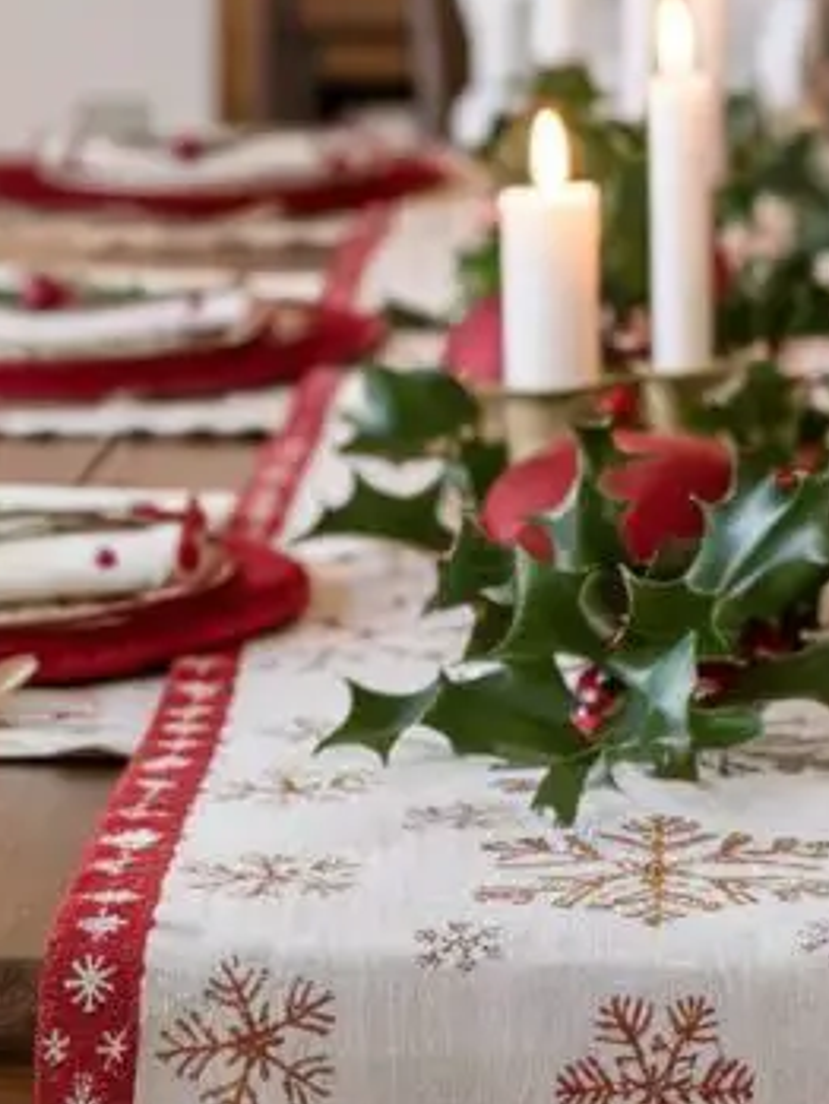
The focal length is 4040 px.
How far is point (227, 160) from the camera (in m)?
3.049
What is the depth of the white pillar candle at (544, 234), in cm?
153.8
